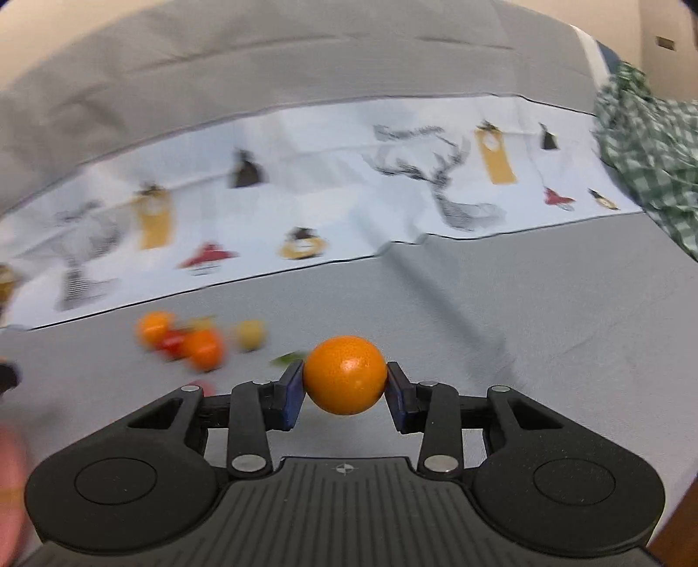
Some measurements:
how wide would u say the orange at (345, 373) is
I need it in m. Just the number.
0.033
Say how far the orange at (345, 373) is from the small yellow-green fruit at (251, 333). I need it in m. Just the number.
0.197
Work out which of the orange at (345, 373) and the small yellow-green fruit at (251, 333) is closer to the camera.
orange
